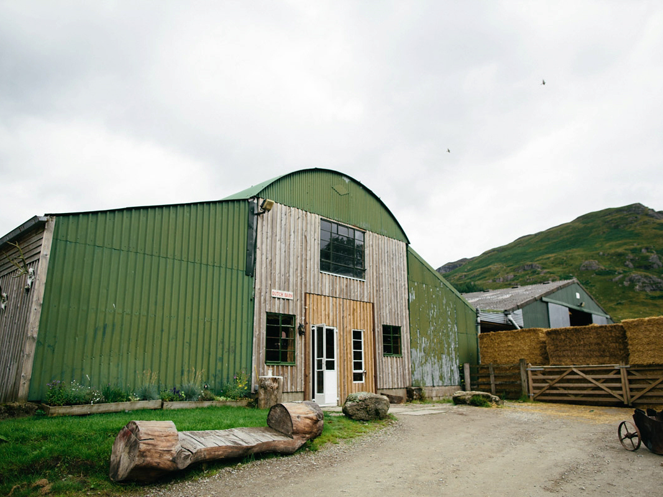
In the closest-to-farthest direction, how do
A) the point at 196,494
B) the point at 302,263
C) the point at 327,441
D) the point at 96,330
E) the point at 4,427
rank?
the point at 196,494, the point at 4,427, the point at 327,441, the point at 96,330, the point at 302,263

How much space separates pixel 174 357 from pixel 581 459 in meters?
7.77

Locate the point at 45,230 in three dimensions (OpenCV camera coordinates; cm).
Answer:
(-534, -34, 834)

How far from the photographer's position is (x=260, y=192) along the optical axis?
38.9 feet

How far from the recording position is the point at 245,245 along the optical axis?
1138 cm

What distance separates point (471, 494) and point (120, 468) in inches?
156

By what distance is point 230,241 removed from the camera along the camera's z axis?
36.6 feet

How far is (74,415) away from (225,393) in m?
3.25

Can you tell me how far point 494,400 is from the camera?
1309 centimetres

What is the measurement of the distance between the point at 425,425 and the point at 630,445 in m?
3.66

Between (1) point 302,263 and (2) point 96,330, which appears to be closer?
(2) point 96,330

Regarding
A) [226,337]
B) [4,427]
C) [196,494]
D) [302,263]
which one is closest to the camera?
[196,494]

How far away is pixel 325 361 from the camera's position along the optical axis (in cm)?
1242

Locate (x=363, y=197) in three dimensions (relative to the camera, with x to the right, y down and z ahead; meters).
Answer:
(1.11, -1.76, 15.08)

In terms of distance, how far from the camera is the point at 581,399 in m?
13.8

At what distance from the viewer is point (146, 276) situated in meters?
9.52

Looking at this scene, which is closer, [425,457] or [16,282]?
[425,457]

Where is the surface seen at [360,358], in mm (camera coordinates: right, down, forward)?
(879, 3373, 13541)

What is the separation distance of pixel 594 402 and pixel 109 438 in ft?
45.5

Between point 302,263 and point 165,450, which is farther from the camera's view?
point 302,263

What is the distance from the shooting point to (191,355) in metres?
9.85

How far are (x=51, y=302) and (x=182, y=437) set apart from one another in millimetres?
4264

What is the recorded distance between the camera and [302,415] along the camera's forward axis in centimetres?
684
